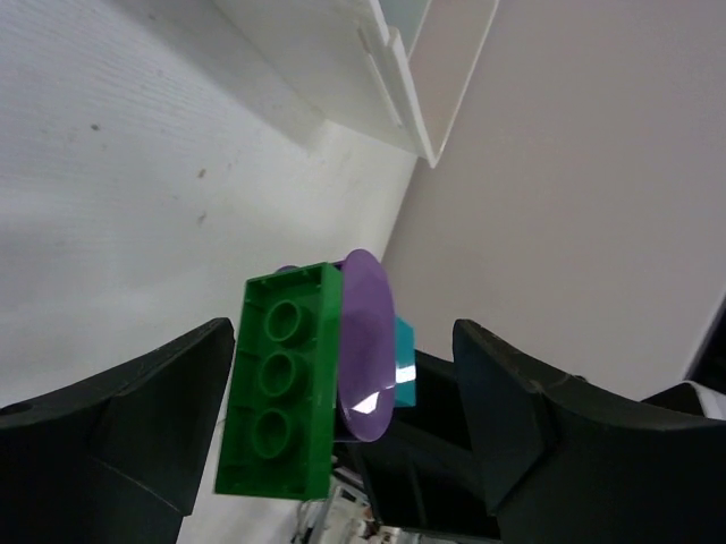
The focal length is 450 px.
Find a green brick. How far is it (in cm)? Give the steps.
Position in the image: (276, 453)
Edge pixels: (271, 497), (288, 271)
Span in the image = √((288 − 271)² + (497 − 271)²) = 227 px
Real span ≈ 6.1 cm
Distance = focal length × real span / span in the image = 450 × 6.1 / 227 = 12.1 cm
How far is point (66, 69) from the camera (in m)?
0.148
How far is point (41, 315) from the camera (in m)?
0.174
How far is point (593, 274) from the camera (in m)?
0.740
